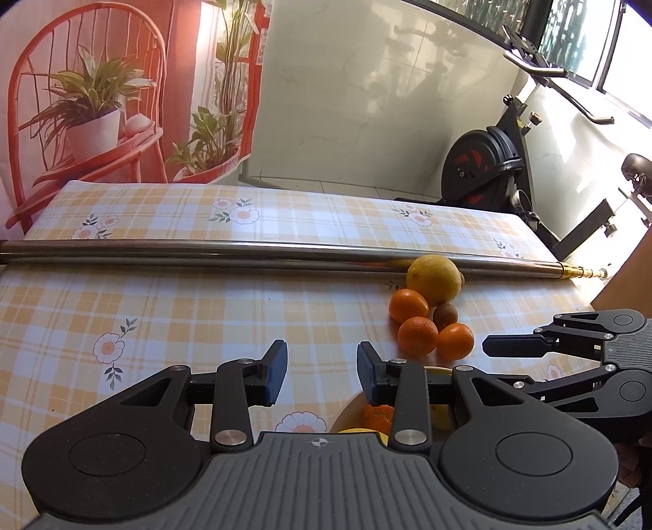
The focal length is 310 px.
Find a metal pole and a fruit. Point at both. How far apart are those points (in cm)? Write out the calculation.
Metal pole: pixel (179, 252), depth ≈ 27.7 cm
Fruit: pixel (406, 304), depth ≈ 28.0 cm
Offset in the image plane ≈ 22.5 cm
Depth offset = 28.0 - 27.7 = 0.3 cm
Distance = √(offset in the image plane² + depth offset²) = √(22.5² + 0.3²) = 22.5 cm
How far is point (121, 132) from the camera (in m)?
0.51
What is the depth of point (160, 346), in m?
0.23
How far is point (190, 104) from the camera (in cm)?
69.1
